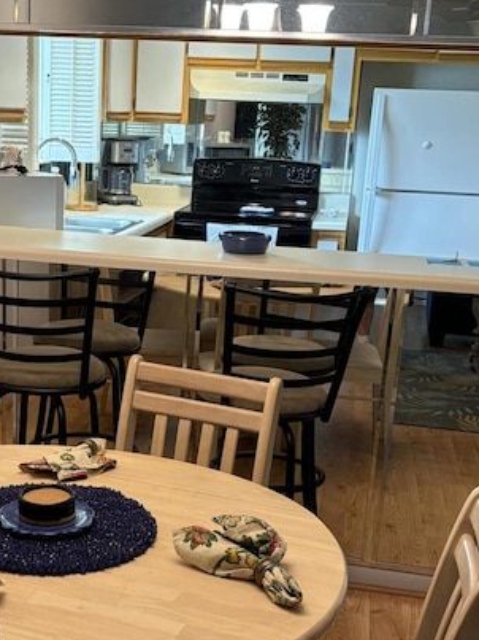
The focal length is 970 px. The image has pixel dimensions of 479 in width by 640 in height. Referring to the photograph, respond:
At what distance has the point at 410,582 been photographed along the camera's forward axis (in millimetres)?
3172

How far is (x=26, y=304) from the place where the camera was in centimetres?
301

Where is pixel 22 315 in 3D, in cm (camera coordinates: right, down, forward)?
(-92, -2, 406)

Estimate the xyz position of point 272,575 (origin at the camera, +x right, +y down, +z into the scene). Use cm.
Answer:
(5, 40, 152)

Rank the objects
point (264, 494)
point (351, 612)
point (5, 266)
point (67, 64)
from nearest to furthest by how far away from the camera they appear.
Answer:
point (264, 494)
point (351, 612)
point (5, 266)
point (67, 64)

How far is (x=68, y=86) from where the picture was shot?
5.31 m

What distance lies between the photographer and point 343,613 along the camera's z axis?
297 cm

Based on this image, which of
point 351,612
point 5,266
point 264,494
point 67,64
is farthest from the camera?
point 67,64

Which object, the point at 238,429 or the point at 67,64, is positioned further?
the point at 67,64

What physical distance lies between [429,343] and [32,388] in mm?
1260

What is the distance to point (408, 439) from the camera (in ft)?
10.4

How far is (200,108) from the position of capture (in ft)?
20.1

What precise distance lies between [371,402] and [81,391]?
932mm

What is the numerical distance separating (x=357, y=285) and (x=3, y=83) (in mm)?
2058

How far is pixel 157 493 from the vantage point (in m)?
1.90

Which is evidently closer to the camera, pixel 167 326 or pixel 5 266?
pixel 167 326

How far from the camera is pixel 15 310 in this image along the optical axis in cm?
399

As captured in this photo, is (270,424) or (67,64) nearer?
(270,424)

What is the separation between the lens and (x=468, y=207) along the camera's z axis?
6303 mm

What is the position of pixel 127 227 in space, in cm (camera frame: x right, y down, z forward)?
(-55, -44, 473)

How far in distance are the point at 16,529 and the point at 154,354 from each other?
5.56 ft

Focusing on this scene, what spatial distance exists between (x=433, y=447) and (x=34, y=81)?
111 inches

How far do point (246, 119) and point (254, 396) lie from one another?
4173 mm
